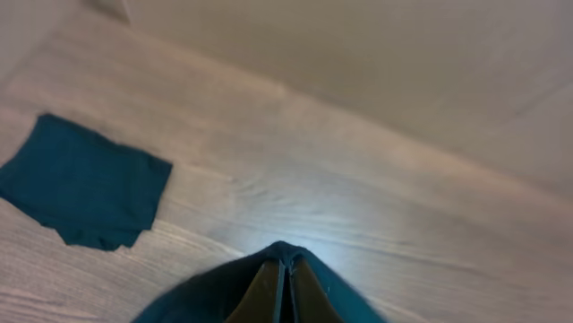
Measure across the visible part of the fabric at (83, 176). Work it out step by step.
Real size ≈ 17.3 cm
Endpoints: (60, 235), (100, 135)
Size in pixels = √((100 - 60)² + (235 - 135)²) = 108 px
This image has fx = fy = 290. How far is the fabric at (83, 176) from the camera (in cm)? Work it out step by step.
Depth = focal length · real size / size in pixels = 290 · 17.3 / 108 = 46.5 cm
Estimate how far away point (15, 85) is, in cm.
55.5
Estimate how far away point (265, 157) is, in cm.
60.2
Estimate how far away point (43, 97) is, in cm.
55.8
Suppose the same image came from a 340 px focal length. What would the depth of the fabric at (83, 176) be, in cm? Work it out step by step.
Depth = focal length · real size / size in pixels = 340 · 17.3 / 108 = 54.5 cm
